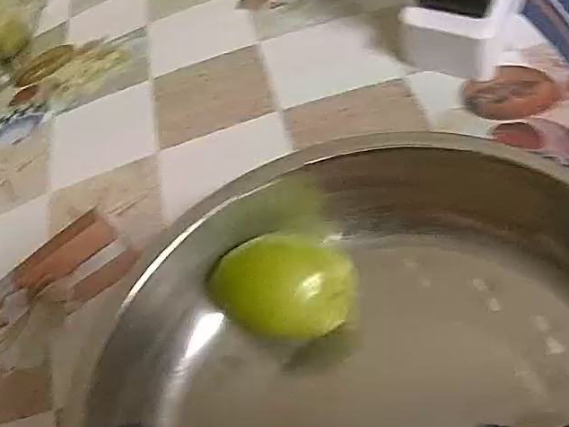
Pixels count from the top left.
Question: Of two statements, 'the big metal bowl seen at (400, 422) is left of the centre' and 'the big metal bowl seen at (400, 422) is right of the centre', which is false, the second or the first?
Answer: the first

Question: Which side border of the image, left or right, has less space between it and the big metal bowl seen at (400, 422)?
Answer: right

